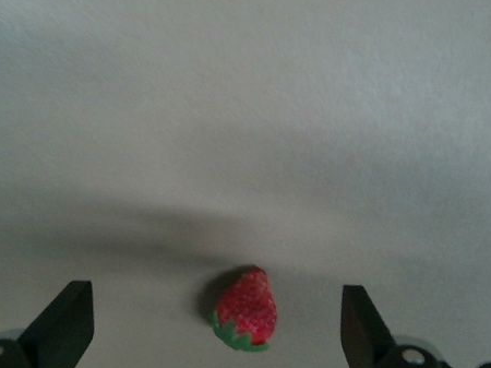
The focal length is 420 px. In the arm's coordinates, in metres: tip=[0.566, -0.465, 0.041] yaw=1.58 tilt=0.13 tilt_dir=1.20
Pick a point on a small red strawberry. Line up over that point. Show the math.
Small red strawberry: pixel (244, 318)
Going straight down, the gripper lands at: (212, 263)
Error right in the image ≈ 0.013 m
Error up in the image ≈ -0.017 m
Image right, in the arm's axes = (cos(yaw), sin(yaw)) = (cos(1.58), sin(1.58)) = (-0.009, 1.000)
Image up, in the arm's axes = (-sin(yaw), cos(yaw)) = (-1.000, -0.009)
Move = error right · image right + error up · image up = 0.013 · (-0.009, 1.000) + (-0.017) · (-1.000, -0.009) = (0.017, 0.013) m
New position = tip + move = (0.566, -0.465) + (0.017, 0.013) = (0.583, -0.452) m
Length of the move = √(0.017² + 0.013²) = 0.021 m
Already lined up (within 0.02 m)? 0.021 ≥ 0.02, so no
